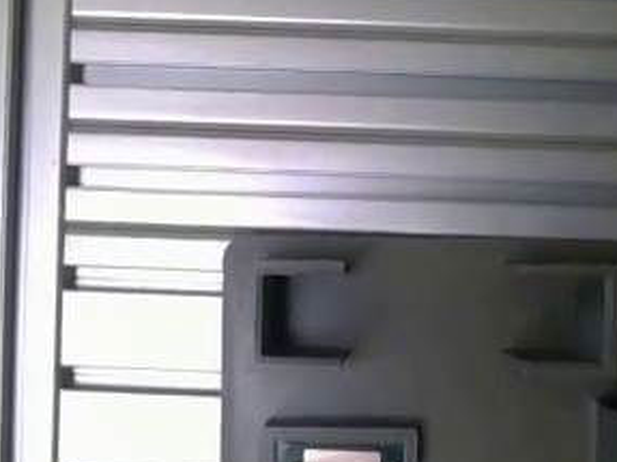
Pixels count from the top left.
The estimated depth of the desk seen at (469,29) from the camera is 33.3 centimeters.
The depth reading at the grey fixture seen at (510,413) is 31.9 centimeters.
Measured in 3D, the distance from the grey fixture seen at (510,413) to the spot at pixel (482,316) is 3.9 centimeters.
